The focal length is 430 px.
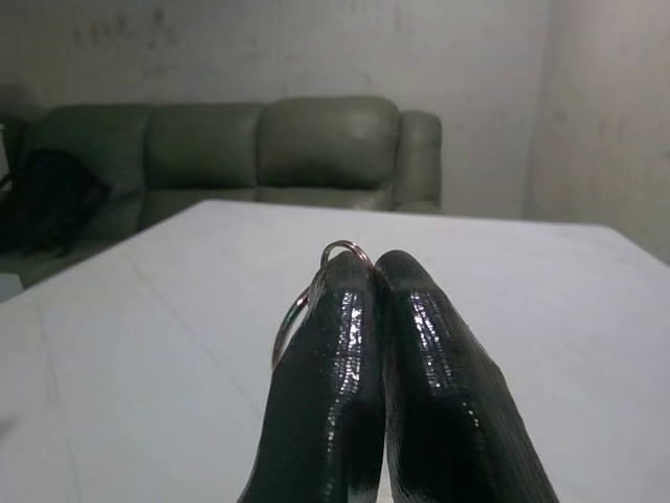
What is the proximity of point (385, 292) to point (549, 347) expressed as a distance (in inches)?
14.20

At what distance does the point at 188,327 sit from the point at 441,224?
573 millimetres

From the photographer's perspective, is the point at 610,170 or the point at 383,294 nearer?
the point at 383,294

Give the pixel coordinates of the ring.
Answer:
(300,303)

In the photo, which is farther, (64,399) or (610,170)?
(610,170)

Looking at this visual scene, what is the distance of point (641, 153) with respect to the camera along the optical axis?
0.857 m

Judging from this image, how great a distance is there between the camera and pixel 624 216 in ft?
2.949

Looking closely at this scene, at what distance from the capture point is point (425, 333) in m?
0.067

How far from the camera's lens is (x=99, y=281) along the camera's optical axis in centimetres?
51.5

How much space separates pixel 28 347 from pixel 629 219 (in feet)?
3.370

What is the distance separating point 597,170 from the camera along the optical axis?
1.033 m

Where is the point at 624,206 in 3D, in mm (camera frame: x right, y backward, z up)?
(613, -901, 85)

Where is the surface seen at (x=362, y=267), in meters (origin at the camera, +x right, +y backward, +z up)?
(0.006, -0.089, -0.004)

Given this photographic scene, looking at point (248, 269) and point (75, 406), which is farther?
point (248, 269)

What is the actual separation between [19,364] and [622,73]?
3.862ft

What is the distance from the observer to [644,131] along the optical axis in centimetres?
85.4

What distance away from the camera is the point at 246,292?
48.4 cm

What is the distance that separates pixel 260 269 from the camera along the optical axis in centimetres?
54.9
